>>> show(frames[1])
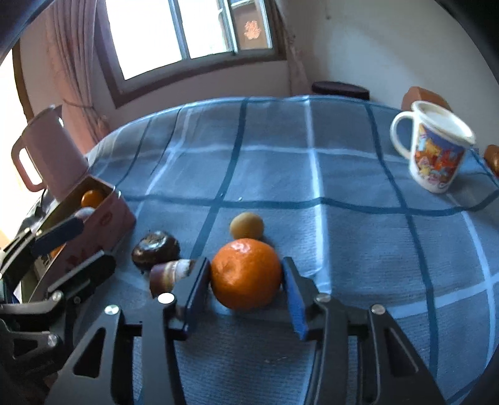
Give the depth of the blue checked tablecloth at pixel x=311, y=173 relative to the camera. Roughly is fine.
Close to 0.20 m.
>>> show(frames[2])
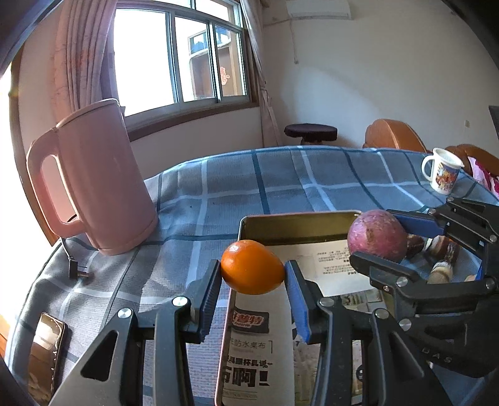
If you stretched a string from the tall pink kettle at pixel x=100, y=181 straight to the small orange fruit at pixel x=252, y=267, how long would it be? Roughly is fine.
0.25 m or so.
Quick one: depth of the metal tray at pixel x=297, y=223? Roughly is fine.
The depth is 0.22 m.
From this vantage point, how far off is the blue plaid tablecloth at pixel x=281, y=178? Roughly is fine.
Somewhere near 0.35 m.
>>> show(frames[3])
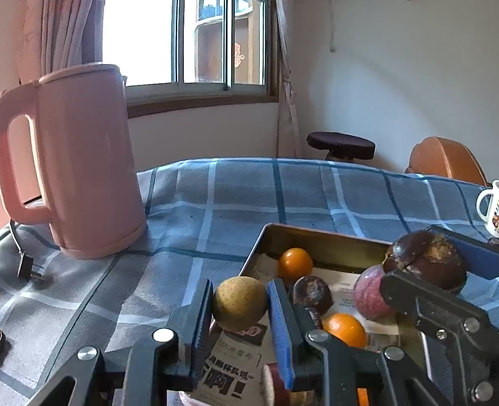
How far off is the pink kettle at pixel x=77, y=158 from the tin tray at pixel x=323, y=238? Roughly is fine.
They're about 0.28 m apart.
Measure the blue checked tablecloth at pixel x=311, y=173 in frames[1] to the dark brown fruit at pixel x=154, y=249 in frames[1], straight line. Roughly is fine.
Roughly 0.18 m in a straight line.
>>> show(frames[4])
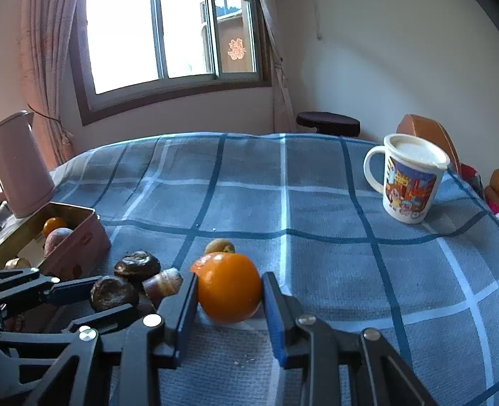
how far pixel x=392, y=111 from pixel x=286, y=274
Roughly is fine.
2.37 m or so.
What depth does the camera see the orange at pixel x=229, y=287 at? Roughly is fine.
That's 0.10 m.
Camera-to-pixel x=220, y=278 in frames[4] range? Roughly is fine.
Maybe 0.10 m.
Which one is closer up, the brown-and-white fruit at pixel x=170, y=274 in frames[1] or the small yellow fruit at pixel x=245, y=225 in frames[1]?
The brown-and-white fruit is the nearer one.
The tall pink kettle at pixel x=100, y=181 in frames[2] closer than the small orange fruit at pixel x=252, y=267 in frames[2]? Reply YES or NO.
NO
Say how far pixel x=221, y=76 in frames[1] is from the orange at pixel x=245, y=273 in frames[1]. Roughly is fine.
They're about 1.64 m apart.
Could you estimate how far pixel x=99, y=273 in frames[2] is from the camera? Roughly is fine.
0.21 m.
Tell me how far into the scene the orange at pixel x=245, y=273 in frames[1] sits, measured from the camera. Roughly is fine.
Maybe 0.10 m.
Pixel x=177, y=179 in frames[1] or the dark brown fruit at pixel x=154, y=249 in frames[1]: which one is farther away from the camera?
pixel x=177, y=179 in frames[1]
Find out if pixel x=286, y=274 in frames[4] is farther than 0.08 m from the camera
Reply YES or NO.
YES
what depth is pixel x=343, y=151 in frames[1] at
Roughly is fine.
0.22 m, roughly.
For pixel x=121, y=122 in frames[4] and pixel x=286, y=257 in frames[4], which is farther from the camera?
That's pixel x=121, y=122 in frames[4].
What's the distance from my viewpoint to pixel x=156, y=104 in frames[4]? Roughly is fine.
I'd say 1.24 m.
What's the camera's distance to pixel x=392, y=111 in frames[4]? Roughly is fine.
Around 1.77 m.
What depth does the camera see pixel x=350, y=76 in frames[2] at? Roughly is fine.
1.67 m from the camera.
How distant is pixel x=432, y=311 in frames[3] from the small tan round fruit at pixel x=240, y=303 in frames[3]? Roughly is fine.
It comes to 0.08 m.
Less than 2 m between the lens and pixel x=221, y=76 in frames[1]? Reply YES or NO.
YES
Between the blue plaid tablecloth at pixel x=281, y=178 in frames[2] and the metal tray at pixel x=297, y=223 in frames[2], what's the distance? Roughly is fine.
roughly 0.15 m
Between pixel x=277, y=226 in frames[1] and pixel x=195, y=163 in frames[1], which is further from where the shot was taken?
Pixel x=195, y=163 in frames[1] sits farther back.
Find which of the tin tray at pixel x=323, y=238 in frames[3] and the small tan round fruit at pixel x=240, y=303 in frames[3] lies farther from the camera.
Probably the tin tray.
